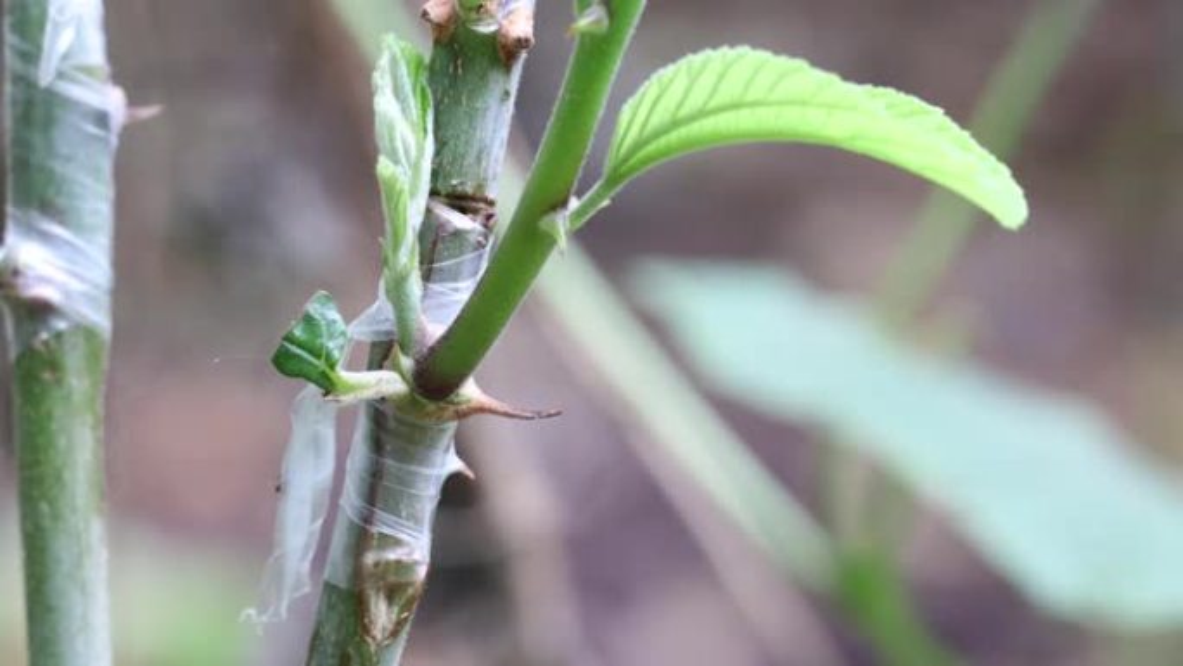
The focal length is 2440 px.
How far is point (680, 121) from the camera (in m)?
0.278
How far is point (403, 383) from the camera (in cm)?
27.2
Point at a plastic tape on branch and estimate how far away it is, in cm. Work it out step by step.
Pixel: (300, 505)
Opposite edges: (275, 620), (319, 390)
Apparent span = sqrt((319 - 275)^2 + (620 - 390)^2) = 234 px
Real span ≈ 3.0 cm
Distance = focal length * real span / apparent span = 2440 * 3.0 / 234 = 31.3 cm
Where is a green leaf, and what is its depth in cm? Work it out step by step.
Pixel: (801, 116)
Opposite edges: (632, 99), (1009, 172)
Apparent span = sqrt((1009 - 632)^2 + (172 - 99)^2) = 384 px
Real span ≈ 4.4 cm
Distance = focal length * real span / apparent span = 2440 * 4.4 / 384 = 28.0 cm
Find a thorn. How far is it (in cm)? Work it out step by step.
Pixel: (502, 410)
Opposite edges: (462, 407), (559, 414)
Apparent span = sqrt((559 - 462)^2 + (414 - 407)^2) = 97 px
Real span ≈ 1.1 cm
Distance = focal length * real span / apparent span = 2440 * 1.1 / 97 = 27.7 cm
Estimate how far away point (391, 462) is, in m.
0.285
